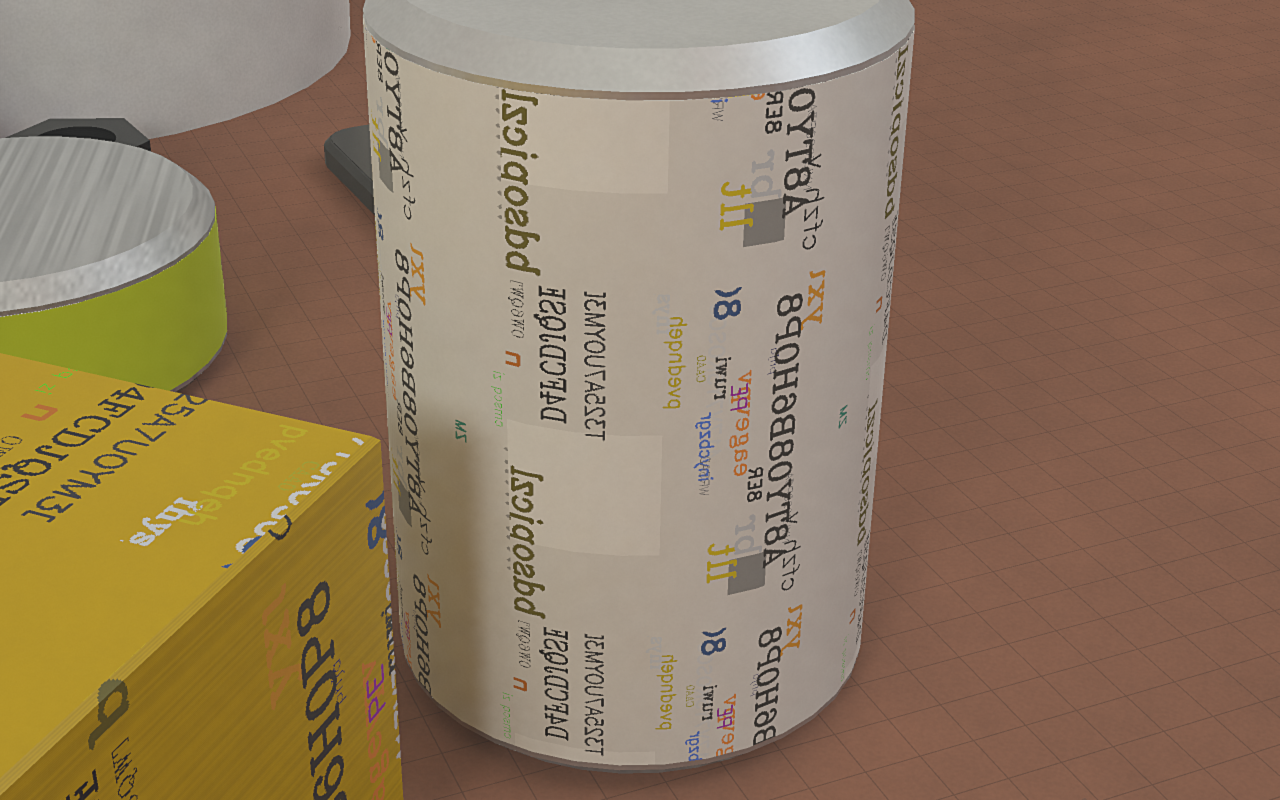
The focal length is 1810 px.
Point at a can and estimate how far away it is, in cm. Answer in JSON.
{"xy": [634, 358], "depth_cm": 23.0}
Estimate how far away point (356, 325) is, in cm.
39.6
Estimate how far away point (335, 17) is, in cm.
54.6
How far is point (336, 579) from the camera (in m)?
0.21
